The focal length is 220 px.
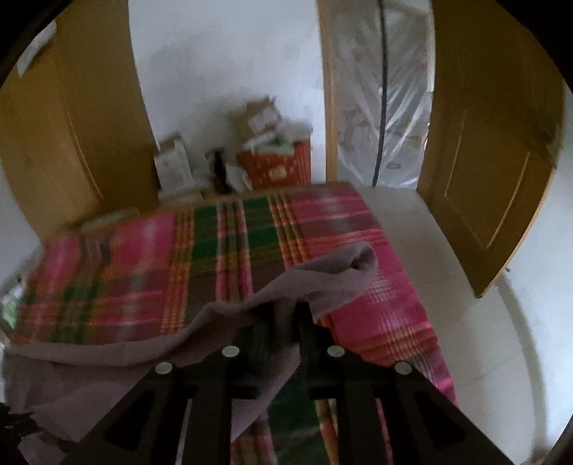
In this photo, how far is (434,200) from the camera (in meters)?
1.245

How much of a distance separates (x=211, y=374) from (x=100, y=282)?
0.291 m

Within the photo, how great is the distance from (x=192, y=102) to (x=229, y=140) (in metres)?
0.304

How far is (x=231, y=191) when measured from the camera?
1.108 metres

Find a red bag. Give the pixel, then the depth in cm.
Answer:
[276, 166], 86.9 cm

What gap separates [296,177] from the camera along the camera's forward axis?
940 millimetres

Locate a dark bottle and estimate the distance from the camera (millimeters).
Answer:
[219, 172], 1109 millimeters

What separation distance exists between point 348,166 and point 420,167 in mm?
629

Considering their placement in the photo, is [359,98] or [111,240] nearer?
[111,240]

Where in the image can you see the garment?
(107, 376)

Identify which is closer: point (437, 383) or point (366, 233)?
point (437, 383)

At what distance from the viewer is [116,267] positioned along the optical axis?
0.816 feet

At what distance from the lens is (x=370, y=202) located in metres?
1.470

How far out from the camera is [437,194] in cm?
120.5

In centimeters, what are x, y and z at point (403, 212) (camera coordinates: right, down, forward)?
(84.0, -26.8, 137.0)

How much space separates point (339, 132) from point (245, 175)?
0.738 meters

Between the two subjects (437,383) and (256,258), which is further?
(256,258)

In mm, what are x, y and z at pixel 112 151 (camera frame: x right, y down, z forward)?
(-729, -417, 645)

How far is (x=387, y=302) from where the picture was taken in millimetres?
192

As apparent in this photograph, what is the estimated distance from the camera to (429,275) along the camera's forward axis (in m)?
0.998
